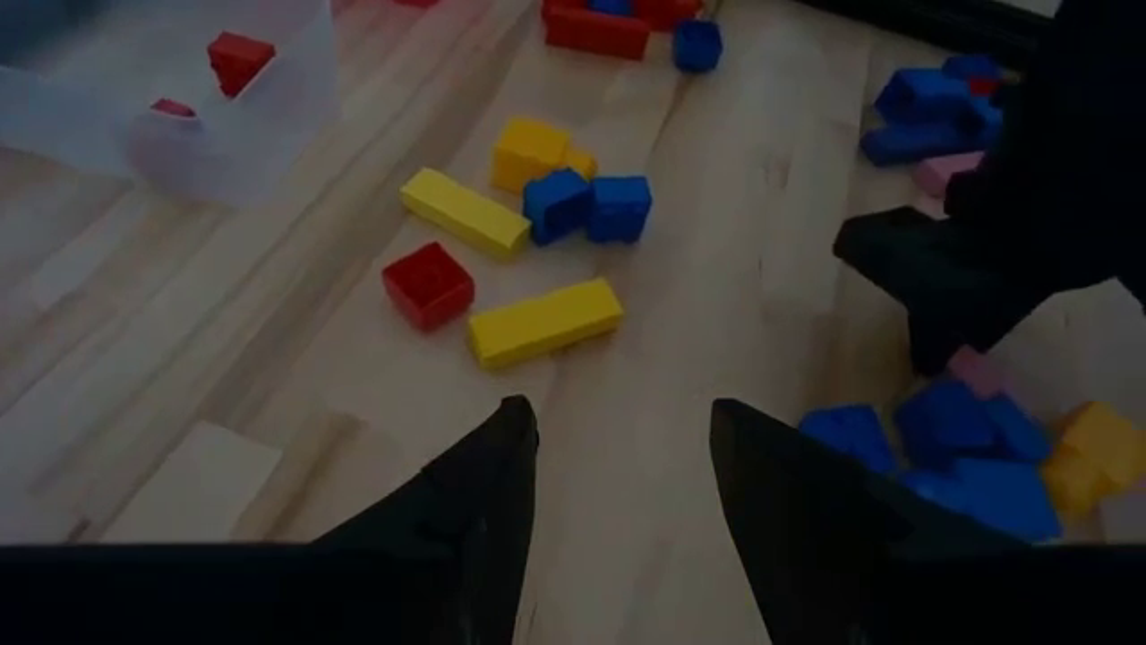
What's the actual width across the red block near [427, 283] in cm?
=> Looks like 3.7 cm.
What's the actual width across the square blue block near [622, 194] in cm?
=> Looks like 3.1 cm.
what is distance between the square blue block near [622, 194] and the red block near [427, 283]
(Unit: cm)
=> approx 11.6 cm
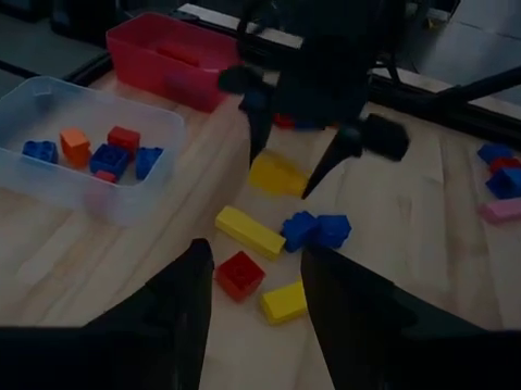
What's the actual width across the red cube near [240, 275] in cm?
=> Looks like 3.6 cm.
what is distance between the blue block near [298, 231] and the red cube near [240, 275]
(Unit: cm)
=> approx 7.6 cm
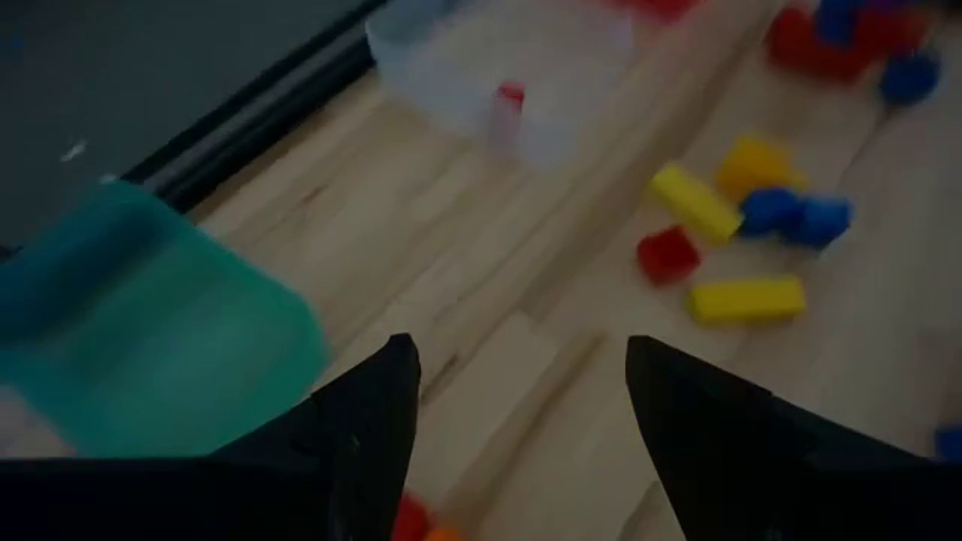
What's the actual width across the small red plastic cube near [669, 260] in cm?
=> Looks like 3.8 cm.
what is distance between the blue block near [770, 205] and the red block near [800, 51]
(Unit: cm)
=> approx 19.0 cm
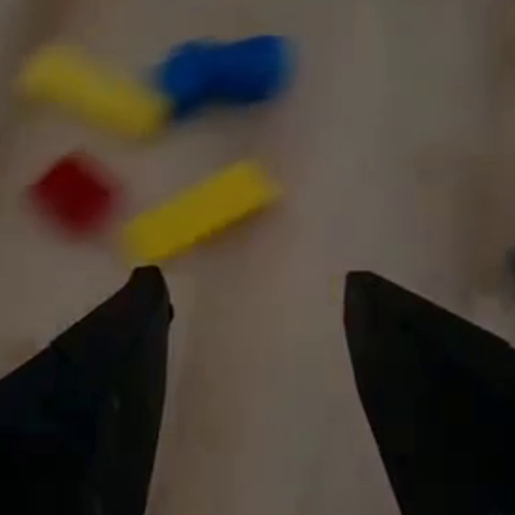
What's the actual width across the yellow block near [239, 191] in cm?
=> Looks like 2.4 cm.
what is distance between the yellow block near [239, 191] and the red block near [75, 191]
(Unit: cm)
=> approx 8.0 cm
